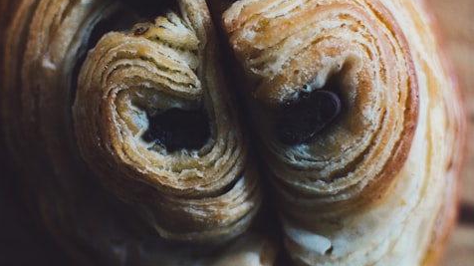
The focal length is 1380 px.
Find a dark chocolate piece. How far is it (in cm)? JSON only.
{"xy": [308, 117], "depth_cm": 21.4}
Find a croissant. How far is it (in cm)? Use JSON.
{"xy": [226, 103], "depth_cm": 21.9}
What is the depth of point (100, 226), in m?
0.235
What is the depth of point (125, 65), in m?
0.214
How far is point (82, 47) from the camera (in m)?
0.226
